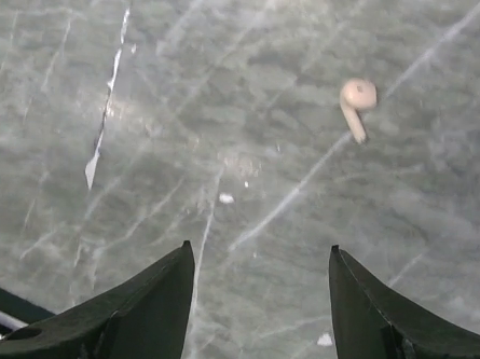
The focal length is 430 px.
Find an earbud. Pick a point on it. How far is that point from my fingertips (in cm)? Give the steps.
Where the fingertips would meet: pixel (259, 257), depth ~ 14.9 cm
Earbud: pixel (358, 93), depth ~ 21.1 cm
Forward = object depth - fingertip depth = 21.1 - 14.9 = 6.2 cm
Right of the fingertips ~ 4.7 cm
Down from the fingertips ~ -7.4 cm
Total distance = sqrt(forward**2 + right**2 + down**2) = sqrt(6.2**2 + 4.7**2 + (-7.4)**2) = 10.7 cm
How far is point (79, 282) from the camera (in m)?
0.288
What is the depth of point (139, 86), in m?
0.239
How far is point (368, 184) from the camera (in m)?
0.229
